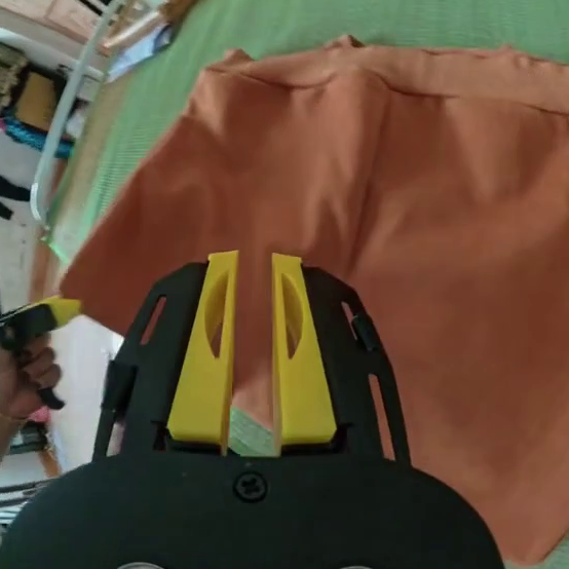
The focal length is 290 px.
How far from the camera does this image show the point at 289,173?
38.5 centimetres

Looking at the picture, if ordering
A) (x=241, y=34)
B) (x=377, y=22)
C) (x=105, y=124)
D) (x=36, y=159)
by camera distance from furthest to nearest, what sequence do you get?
(x=36, y=159)
(x=105, y=124)
(x=241, y=34)
(x=377, y=22)

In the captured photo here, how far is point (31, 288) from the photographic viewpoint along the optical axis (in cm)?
338.2

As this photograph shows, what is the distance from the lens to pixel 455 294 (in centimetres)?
26.7

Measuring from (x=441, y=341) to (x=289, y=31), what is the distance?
2.030 ft

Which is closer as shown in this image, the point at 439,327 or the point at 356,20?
the point at 439,327

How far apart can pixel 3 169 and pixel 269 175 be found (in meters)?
4.485

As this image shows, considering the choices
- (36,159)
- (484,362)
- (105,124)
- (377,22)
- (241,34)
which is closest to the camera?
(484,362)

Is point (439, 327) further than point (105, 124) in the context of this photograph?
No

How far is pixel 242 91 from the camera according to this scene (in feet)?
1.385

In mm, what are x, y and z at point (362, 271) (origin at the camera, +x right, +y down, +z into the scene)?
(83, -13, 303)

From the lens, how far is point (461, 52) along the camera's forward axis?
26.4 centimetres

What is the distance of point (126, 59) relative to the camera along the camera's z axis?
804 millimetres

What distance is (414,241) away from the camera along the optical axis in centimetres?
28.8

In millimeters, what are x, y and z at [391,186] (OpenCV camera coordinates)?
(124, -109, 307)

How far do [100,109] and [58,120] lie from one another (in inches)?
10.13

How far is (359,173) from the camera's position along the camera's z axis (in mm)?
315

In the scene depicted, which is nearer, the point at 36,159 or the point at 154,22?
the point at 154,22

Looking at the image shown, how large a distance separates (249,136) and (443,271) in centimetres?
35.8

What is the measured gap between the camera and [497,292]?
254 mm

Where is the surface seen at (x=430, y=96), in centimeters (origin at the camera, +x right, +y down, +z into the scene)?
(19.2, -23.2, 29.4)

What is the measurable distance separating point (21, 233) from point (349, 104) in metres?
4.770

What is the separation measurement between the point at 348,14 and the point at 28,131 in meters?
3.693
